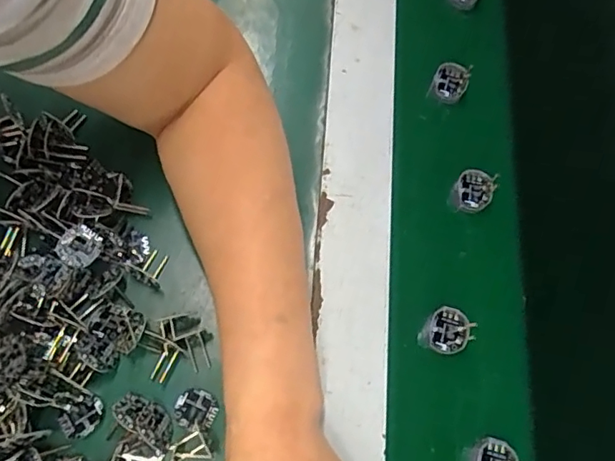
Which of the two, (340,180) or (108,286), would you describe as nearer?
(108,286)

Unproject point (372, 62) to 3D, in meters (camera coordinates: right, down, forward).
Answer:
(0.049, -0.126, 0.404)

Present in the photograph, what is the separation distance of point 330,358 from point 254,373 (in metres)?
0.073

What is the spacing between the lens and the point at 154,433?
0.299m

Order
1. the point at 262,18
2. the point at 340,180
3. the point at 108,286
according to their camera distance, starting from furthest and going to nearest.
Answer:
1. the point at 262,18
2. the point at 340,180
3. the point at 108,286

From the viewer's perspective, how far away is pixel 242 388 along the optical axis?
270 millimetres

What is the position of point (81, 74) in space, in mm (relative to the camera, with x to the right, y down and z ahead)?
(-110, -76, 262)

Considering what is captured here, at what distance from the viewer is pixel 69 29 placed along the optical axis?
24.3 centimetres

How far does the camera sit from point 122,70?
0.299m

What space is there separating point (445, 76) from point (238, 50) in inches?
7.04

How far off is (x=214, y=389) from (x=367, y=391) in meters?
0.092

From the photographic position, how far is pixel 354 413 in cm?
32.1

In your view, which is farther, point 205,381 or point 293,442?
point 205,381

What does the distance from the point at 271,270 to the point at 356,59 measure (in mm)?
199

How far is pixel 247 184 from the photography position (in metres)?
0.290

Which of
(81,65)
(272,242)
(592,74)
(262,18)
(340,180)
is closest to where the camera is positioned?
(81,65)

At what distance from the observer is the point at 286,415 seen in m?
0.265

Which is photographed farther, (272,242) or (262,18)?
(262,18)

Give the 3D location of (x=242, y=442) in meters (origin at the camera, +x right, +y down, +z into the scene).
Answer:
(-0.032, 0.103, 0.263)

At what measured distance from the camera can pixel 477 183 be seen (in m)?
0.383

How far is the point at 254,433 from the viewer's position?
0.262 m

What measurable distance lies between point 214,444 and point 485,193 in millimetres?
242

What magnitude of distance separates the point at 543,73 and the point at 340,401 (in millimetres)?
422
